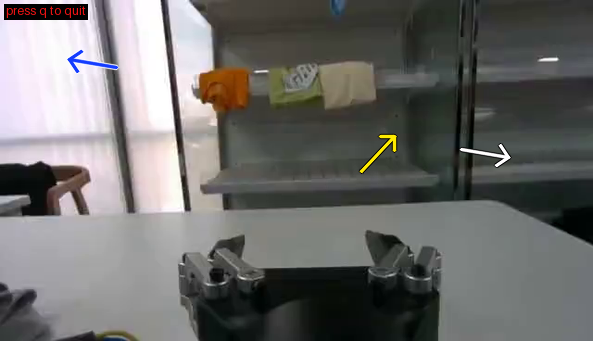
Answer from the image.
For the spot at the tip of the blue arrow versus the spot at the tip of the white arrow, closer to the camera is the spot at the tip of the white arrow.
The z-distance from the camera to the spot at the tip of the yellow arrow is 1.48 meters.
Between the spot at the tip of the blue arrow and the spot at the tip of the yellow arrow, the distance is 1.89 meters.
